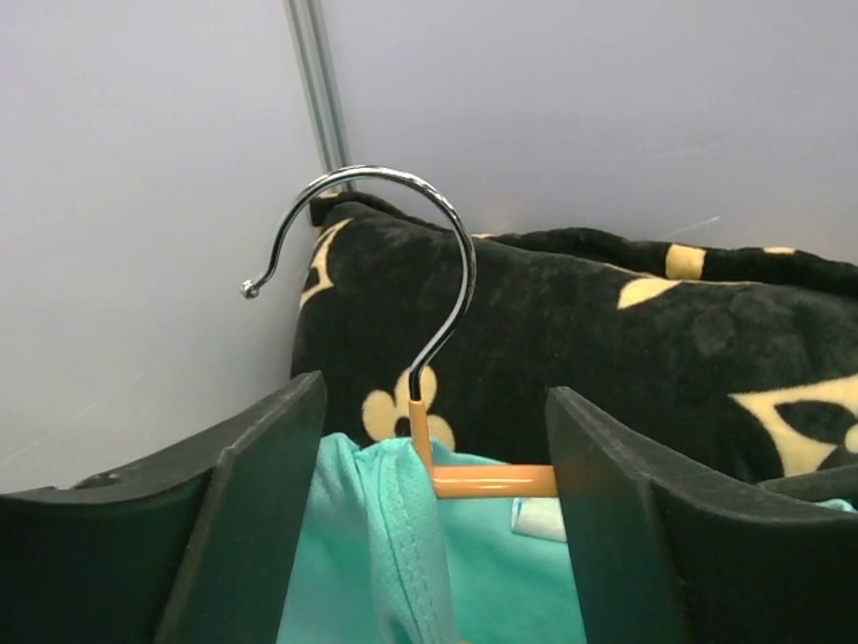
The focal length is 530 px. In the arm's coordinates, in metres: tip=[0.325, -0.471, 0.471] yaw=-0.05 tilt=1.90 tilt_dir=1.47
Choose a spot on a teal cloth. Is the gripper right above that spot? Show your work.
Teal cloth: at (397, 564)
Where the gripper would land: (469, 601)
Offset right in the picture ≈ -0.009 m
Offset up in the picture ≈ -0.043 m (measured parallel to the ground, though from here the point appears above the landing spot)
Picture right, in the arm's axes = (cos(yaw), sin(yaw)) = (cos(-0.05), sin(-0.05)) = (0.999, -0.050)
Picture up, in the arm's axes = (-sin(yaw), cos(yaw)) = (0.050, 0.999)
Move = offset right × picture right + offset up × picture up = -0.009 × (0.999, -0.050) + (-0.043) × (0.050, 0.999) = (-0.011, -0.043) m
New position = tip + move = (0.325, -0.471) + (-0.011, -0.043) = (0.314, -0.514) m
Distance to move = √((-0.011)² + (-0.043)²) = 0.044 m
Lined up (within 0.02 m)? 0.044 ≥ 0.02, so no
